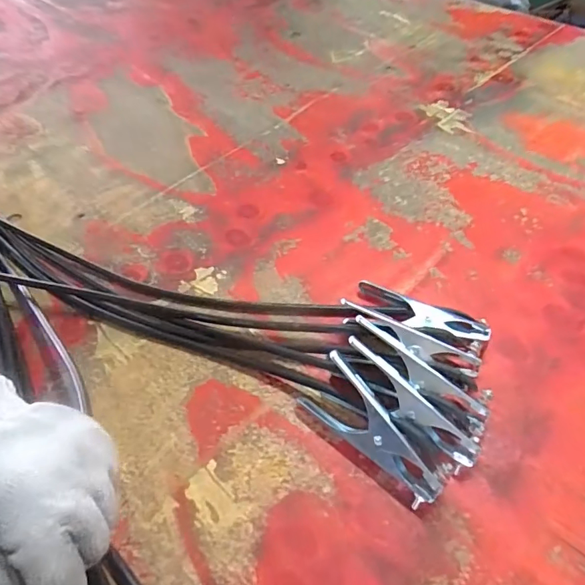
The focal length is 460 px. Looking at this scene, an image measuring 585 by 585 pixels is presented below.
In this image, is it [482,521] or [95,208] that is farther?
[95,208]

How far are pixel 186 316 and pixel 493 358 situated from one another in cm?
31.0

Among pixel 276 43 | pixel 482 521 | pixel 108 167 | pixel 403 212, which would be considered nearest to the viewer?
pixel 482 521

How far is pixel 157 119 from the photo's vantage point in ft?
2.496

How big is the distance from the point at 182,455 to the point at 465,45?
2.834ft

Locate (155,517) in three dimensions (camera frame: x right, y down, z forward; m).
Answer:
(-0.111, 0.183, 0.378)

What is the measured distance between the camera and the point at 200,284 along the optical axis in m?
0.534

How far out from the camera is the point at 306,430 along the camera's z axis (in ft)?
1.365

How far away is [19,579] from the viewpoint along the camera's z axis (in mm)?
237

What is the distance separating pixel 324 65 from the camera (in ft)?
2.825

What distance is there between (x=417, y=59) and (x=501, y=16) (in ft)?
0.840

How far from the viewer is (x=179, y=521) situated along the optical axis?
0.374 m

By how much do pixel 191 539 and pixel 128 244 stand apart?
35.7 cm

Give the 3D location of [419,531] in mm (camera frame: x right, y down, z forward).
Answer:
(98, 184, 358)

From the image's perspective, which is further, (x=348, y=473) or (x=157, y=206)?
(x=157, y=206)

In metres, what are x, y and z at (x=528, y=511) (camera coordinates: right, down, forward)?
(0.184, 0.171, 0.362)

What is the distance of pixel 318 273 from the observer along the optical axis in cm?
53.5

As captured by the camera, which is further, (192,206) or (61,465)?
(192,206)

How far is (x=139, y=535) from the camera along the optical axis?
0.371 meters

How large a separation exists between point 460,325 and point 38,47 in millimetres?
1001

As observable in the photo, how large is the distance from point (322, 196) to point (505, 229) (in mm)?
232

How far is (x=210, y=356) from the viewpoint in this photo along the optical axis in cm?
46.8

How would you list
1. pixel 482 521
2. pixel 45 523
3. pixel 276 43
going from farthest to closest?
pixel 276 43 → pixel 482 521 → pixel 45 523
